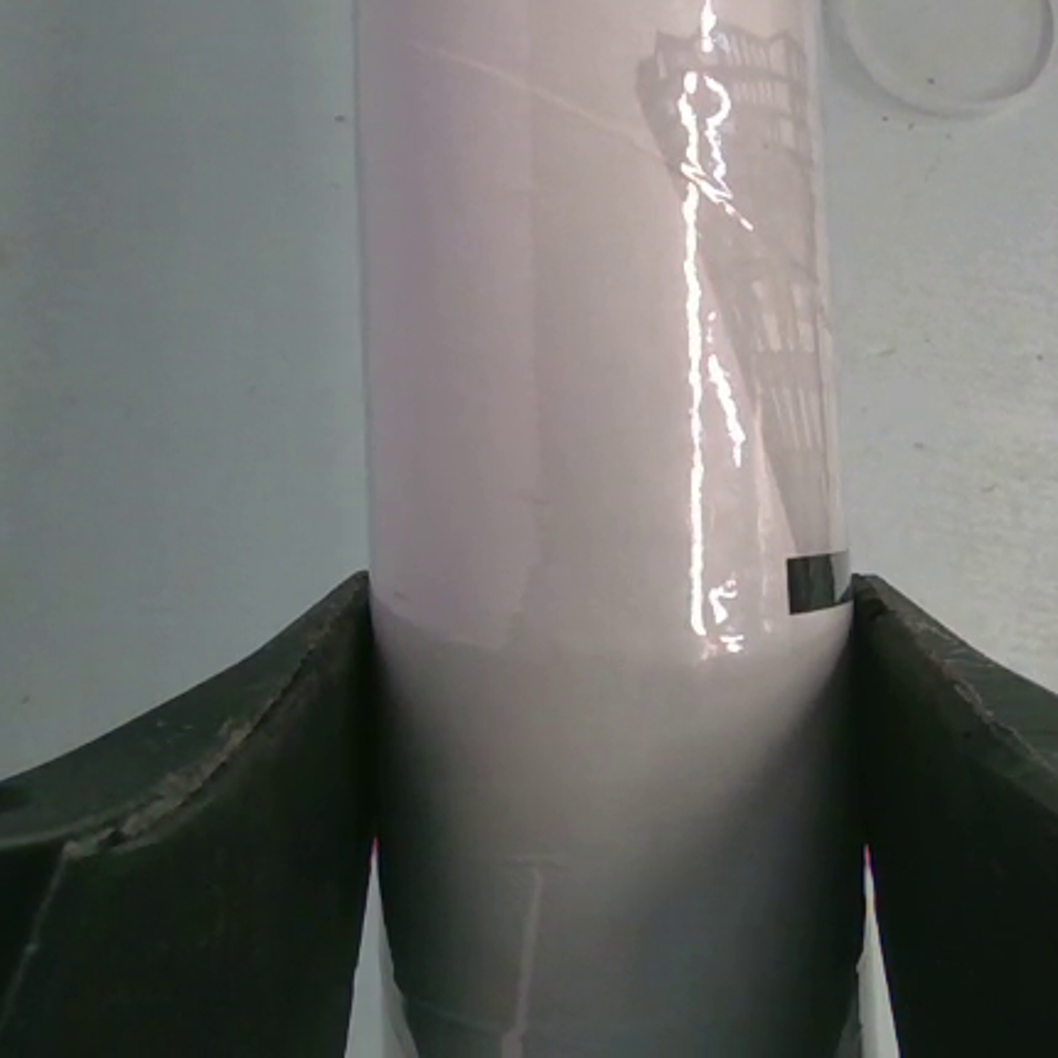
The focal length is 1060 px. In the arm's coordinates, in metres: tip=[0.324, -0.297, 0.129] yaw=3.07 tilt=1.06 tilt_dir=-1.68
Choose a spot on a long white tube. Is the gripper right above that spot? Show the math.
Long white tube: pixel (618, 855)
Where the gripper would land: (624, 597)
Offset right in the picture ≈ -0.003 m
Offset up in the picture ≈ -0.028 m
Picture right, in the arm's axes = (cos(yaw), sin(yaw)) = (cos(3.07), sin(3.07)) = (-0.997, 0.072)
Picture up, in the arm's axes = (-sin(yaw), cos(yaw)) = (-0.072, -0.997)
Move = offset right × picture right + offset up × picture up = -0.003 × (-0.997, 0.072) + (-0.028) × (-0.072, -0.997) = (0.005, 0.028) m
New position = tip + move = (0.324, -0.297) + (0.005, 0.028) = (0.329, -0.269) m
Length of the move = √(0.005² + 0.028²) = 0.028 m
Lined up (within 0.02 m)? 0.028 ≥ 0.02, so no
